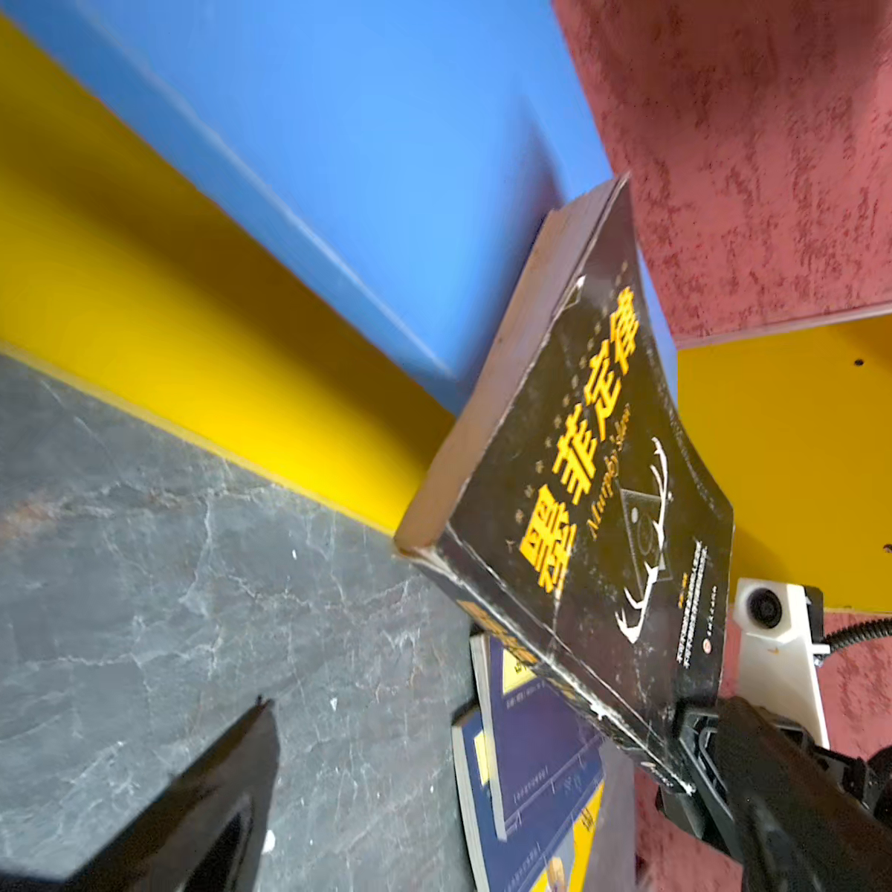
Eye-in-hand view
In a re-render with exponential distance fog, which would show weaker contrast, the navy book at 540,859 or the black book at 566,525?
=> the navy book
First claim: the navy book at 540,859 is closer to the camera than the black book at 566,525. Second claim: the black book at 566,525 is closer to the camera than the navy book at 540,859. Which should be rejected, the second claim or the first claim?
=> the first claim
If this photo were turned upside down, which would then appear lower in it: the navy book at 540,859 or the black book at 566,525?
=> the black book
